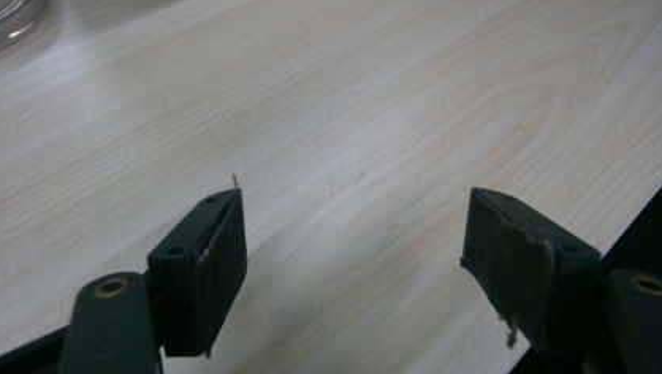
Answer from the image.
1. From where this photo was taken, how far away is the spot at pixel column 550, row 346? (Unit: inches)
2.6 inches
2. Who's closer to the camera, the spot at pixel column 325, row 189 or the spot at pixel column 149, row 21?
the spot at pixel column 325, row 189
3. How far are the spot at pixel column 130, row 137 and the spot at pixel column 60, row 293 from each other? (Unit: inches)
2.4 inches
